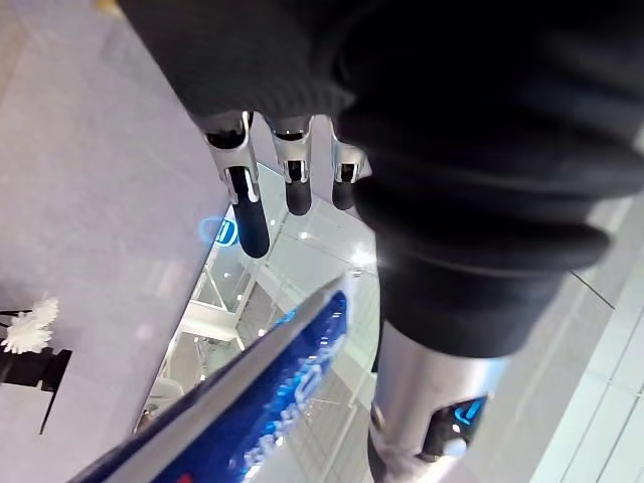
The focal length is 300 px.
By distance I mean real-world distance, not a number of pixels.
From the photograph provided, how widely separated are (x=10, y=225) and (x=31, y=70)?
0.190 m

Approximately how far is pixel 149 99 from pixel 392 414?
49.3 cm

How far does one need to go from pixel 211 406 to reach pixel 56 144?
1.536 ft

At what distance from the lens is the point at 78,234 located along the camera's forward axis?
1.369 ft

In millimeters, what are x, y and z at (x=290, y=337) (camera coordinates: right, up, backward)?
(-13, -28, -100)

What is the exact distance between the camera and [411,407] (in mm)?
85

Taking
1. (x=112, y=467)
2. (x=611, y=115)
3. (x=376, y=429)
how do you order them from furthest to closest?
1. (x=376, y=429)
2. (x=112, y=467)
3. (x=611, y=115)

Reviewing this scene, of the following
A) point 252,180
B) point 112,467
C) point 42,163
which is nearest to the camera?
point 112,467

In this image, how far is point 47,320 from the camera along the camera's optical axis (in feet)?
1.362

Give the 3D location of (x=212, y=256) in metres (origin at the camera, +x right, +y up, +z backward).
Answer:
(-0.199, -0.007, -0.513)

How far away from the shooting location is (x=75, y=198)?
0.406 m

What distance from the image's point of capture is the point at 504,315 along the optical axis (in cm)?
6.2

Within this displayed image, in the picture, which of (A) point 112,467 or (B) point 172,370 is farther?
(B) point 172,370

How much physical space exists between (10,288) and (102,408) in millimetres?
230

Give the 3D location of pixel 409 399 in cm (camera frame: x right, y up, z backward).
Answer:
(2.2, -4.1, -8.4)

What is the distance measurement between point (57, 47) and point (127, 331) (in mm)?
389

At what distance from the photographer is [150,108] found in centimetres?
41.9

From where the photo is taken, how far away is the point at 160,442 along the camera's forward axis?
75 millimetres

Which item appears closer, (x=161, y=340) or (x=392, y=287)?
(x=392, y=287)

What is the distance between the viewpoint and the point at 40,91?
14.23 inches

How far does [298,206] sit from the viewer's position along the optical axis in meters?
0.189

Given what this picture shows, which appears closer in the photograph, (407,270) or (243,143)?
(407,270)

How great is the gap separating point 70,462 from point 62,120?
1.711 feet
